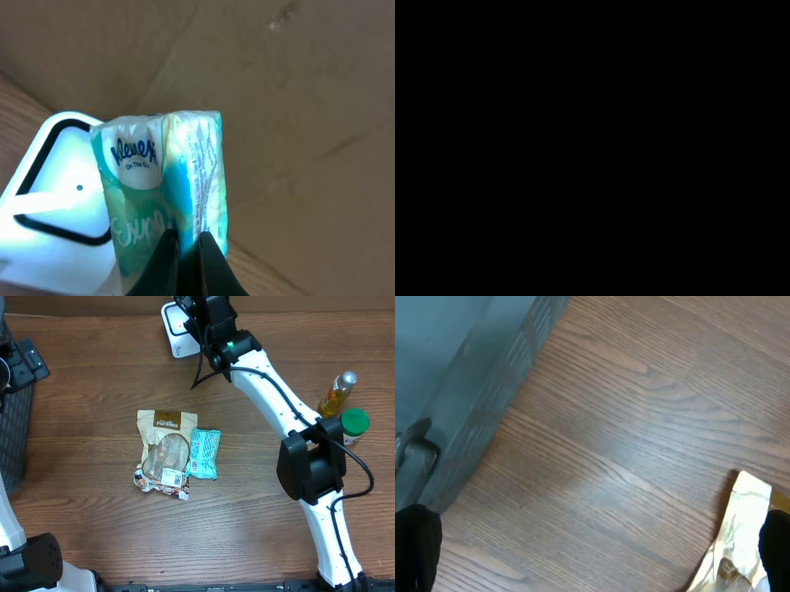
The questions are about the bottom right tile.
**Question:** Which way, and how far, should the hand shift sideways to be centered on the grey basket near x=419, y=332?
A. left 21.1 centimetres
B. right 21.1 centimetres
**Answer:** A.

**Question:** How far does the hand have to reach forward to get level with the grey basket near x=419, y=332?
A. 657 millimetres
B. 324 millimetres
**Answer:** B.

